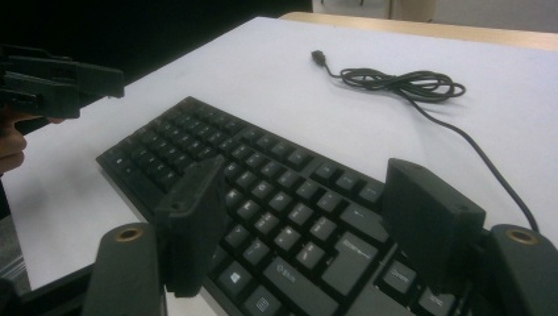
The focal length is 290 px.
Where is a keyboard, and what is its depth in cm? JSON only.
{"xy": [308, 260], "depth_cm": 16.8}
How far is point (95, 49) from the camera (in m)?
0.49
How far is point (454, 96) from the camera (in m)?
0.26
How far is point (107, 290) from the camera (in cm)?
4.8
